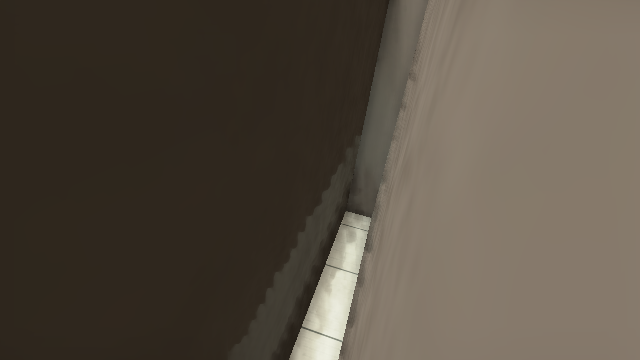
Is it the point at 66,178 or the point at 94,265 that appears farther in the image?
the point at 94,265

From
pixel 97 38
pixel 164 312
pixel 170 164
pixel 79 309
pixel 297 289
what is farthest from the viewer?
pixel 297 289

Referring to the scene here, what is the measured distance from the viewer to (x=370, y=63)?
3.336 ft

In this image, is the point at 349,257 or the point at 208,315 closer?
the point at 208,315

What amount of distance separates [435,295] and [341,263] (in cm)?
120.8

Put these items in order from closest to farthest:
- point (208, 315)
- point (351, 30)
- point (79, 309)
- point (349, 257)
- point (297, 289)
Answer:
point (79, 309)
point (208, 315)
point (351, 30)
point (297, 289)
point (349, 257)

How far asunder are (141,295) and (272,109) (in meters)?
0.198

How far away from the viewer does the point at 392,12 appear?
3.649 ft

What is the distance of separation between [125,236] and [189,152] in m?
0.062

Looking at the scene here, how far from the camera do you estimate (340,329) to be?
0.968 metres

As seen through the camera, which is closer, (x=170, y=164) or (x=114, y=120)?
(x=114, y=120)

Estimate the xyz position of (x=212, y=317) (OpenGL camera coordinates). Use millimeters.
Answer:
(-105, -134, -284)

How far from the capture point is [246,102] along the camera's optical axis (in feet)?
0.803

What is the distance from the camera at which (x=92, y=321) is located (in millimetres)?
148

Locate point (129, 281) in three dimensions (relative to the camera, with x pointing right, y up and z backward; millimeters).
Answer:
(-109, -58, -166)

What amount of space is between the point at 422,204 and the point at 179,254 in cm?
17.2

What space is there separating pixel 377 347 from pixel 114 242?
14.2 centimetres

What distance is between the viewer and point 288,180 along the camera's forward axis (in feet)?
1.365

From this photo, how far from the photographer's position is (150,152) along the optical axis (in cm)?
15.8

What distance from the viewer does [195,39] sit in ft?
0.556

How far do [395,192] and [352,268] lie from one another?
1002 mm

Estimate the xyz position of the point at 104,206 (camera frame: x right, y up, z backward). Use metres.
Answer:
(-0.102, -0.013, -0.138)

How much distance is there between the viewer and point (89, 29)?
0.371 ft
